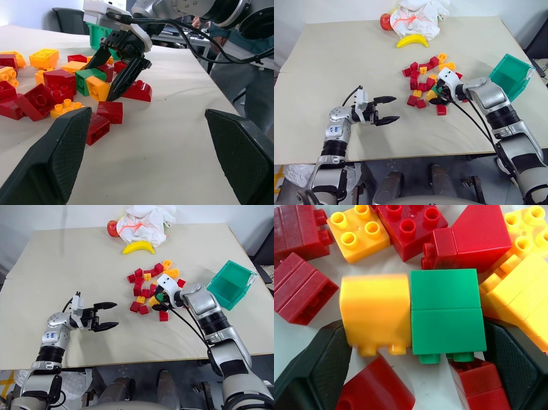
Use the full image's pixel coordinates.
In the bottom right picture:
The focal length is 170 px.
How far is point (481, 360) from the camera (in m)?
0.074
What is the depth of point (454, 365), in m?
0.077
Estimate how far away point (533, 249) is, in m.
0.093
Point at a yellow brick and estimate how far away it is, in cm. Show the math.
Pixel: (376, 312)
Edge pixels: (373, 275), (377, 349)
Apparent span = sqrt((377 - 373)**2 + (349 - 275)**2) = 74 px
True span ~ 3.6 cm
Depth = focal length * true span / apparent span = 170 * 3.6 / 74 = 8.3 cm
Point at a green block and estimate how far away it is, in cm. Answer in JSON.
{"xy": [447, 317], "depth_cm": 7.8}
